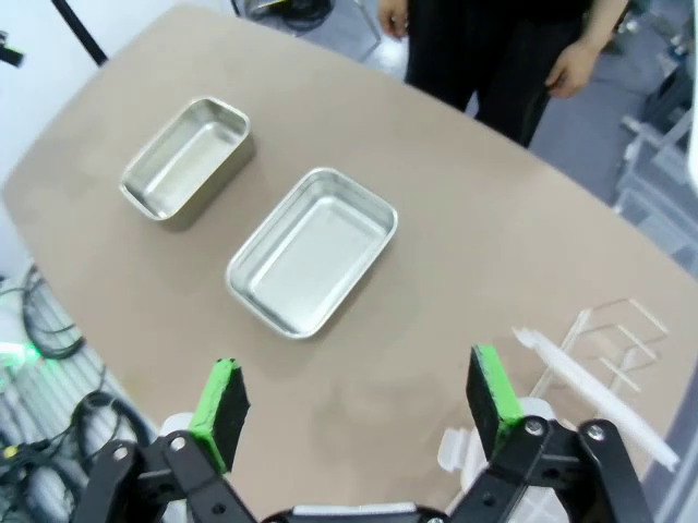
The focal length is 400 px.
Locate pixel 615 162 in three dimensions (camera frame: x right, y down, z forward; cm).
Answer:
(121.7, -48.7, 148.4)

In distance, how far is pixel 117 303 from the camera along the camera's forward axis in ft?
1.60

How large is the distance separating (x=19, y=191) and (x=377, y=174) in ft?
2.30

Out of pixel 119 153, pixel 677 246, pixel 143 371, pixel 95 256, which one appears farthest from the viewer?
pixel 677 246

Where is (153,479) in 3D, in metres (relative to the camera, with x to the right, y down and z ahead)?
(-0.049, 0.053, 0.082)

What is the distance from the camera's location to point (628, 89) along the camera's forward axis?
63.42 inches

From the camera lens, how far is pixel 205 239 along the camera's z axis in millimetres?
505

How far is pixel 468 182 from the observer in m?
0.50

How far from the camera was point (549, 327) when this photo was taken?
16.98 inches

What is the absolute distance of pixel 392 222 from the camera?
45.6 cm

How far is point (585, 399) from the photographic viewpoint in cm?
40.0

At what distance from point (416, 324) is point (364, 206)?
0.15m

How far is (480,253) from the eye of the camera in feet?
1.53

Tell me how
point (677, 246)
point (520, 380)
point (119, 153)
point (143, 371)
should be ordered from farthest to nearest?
point (677, 246) > point (119, 153) > point (143, 371) > point (520, 380)

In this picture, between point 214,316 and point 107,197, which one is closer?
point 214,316

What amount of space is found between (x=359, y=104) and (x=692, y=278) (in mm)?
566

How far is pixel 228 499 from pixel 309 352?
0.38 metres

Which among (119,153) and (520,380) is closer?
(520,380)

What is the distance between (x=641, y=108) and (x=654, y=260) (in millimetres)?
1795

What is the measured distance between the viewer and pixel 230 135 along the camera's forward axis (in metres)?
0.56

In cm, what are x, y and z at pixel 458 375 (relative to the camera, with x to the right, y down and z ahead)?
(12.3, 11.9, 42.6)

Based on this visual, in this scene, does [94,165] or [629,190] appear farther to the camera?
[629,190]

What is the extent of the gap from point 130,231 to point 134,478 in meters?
0.53
